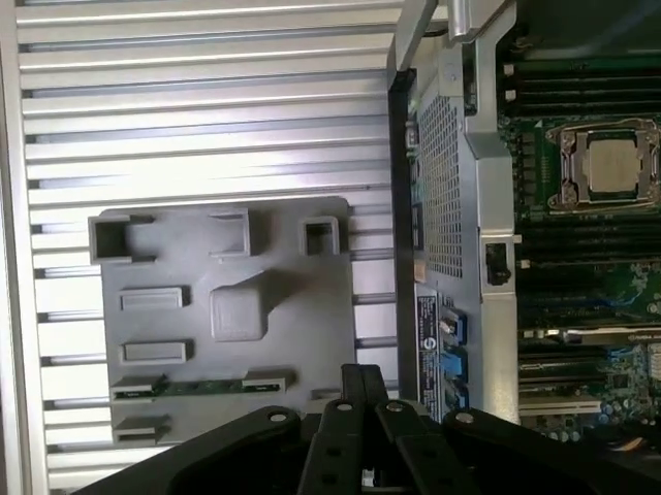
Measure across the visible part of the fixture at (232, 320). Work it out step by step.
Real size ≈ 21.7 cm
Edge pixels: (105, 330), (352, 312)
Apparent size = √((352 - 105)² + (330 - 312)²) = 248 px
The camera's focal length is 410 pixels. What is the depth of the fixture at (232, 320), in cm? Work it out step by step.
Distance = focal length × real size / apparent size = 410 × 21.7 / 248 = 35.9 cm
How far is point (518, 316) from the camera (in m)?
0.312
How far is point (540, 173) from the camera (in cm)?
34.0
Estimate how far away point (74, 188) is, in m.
0.362
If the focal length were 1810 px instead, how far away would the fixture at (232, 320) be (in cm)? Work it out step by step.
Distance = focal length × real size / apparent size = 1810 × 21.7 / 248 = 158.4 cm
